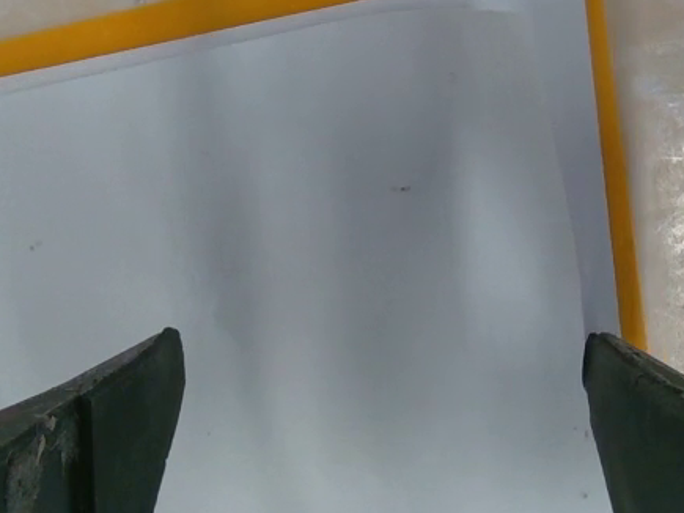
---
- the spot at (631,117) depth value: 5.4 inches
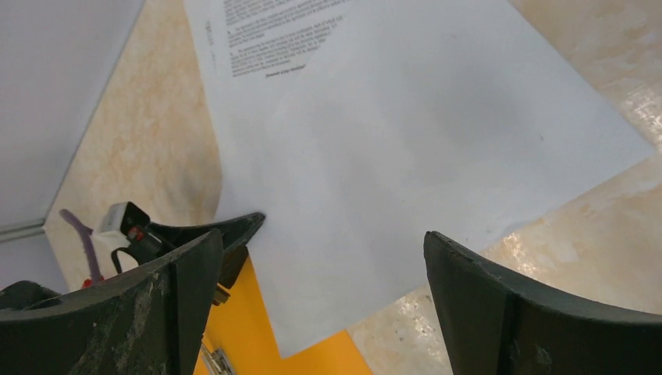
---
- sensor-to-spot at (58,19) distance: 15.7 inches
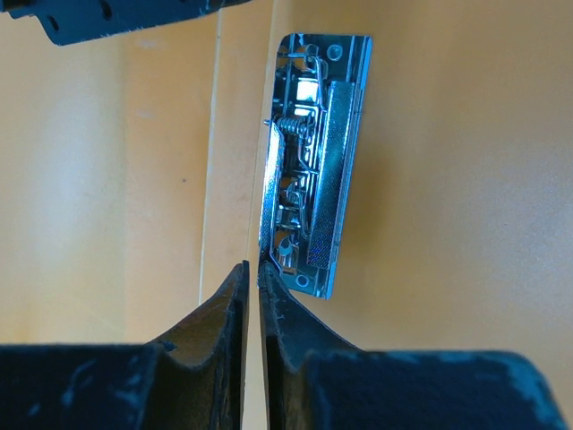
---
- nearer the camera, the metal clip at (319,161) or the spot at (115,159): the metal clip at (319,161)
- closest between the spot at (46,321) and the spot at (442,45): the spot at (442,45)
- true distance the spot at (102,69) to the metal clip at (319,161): 4.3 inches
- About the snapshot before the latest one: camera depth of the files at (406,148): 10.6 inches
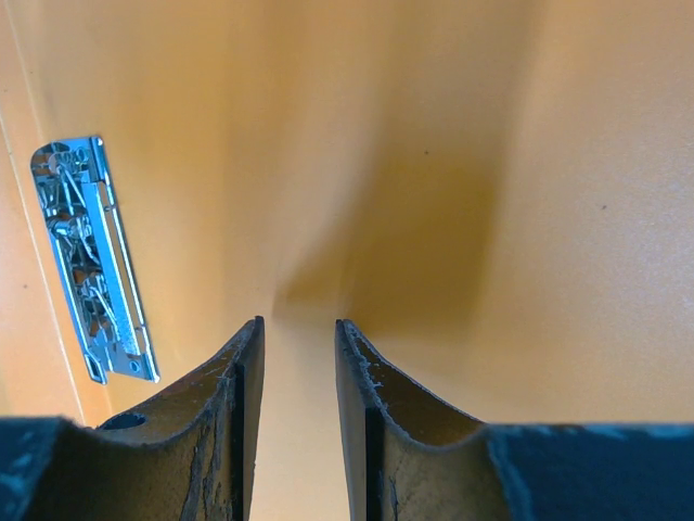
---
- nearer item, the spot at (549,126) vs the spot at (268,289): the spot at (549,126)
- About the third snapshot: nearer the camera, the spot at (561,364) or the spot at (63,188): the spot at (561,364)
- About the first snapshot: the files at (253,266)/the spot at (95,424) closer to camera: the spot at (95,424)
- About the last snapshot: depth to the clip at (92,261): 7.0 inches
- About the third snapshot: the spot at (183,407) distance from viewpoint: 1.8 inches
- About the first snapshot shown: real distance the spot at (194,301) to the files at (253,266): 0.7 inches
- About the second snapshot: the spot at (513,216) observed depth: 9.2 inches
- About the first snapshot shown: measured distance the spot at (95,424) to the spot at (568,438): 4.2 inches
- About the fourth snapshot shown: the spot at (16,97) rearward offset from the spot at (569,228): 2.0 inches
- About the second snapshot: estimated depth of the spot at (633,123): 7.6 inches
